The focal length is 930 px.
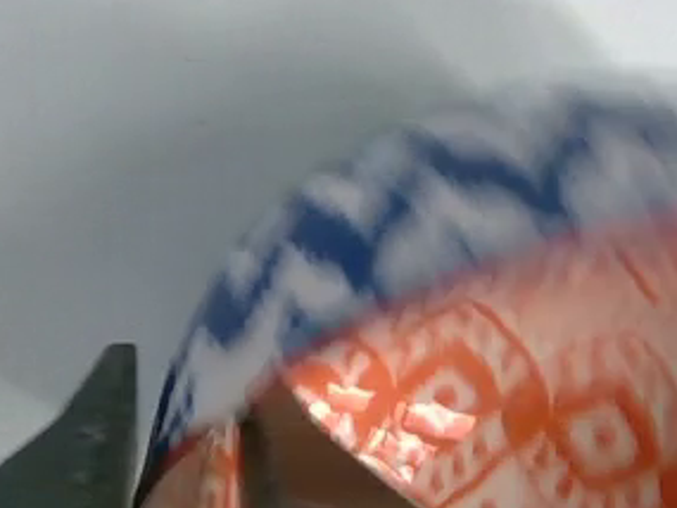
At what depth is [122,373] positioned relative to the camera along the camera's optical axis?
12.4 cm

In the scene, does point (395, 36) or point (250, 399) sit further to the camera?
point (395, 36)

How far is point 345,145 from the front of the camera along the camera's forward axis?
0.156 meters

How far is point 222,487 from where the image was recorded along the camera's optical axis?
12.0 cm

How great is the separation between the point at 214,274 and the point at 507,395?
0.052 m

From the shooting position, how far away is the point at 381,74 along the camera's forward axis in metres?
0.153

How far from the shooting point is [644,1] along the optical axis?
0.162 m

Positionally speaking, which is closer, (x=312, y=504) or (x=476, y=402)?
(x=312, y=504)

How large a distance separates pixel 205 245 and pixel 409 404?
43mm

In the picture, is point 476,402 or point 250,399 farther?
point 476,402

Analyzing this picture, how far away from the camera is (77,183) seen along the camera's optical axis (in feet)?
0.473

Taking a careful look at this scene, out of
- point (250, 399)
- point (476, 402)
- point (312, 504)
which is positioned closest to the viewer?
point (312, 504)

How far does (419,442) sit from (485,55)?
65 millimetres

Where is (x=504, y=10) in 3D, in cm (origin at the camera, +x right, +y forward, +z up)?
(2.7, 15.5, 4.0)

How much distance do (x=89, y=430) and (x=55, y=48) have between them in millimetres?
63

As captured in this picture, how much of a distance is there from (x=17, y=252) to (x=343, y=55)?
6.2cm

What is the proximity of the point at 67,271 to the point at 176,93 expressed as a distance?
0.035 m

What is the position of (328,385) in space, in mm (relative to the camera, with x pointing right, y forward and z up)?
(-2, 144, -20)

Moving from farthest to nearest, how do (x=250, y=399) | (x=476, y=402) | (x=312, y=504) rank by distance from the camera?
(x=476, y=402) > (x=250, y=399) > (x=312, y=504)

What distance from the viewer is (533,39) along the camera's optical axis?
159mm

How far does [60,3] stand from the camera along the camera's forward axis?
0.434ft

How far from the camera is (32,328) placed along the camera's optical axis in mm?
152

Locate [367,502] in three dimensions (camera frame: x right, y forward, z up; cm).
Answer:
(0.2, 8.5, -2.3)
